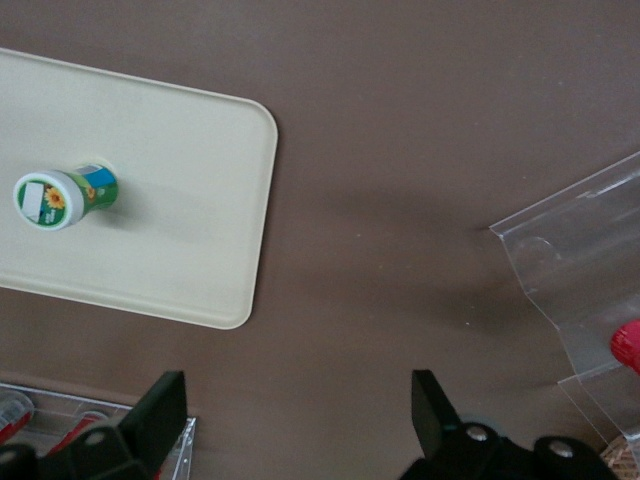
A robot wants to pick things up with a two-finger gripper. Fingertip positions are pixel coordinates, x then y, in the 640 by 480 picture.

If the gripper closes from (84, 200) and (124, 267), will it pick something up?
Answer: No

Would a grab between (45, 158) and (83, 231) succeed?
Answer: Yes

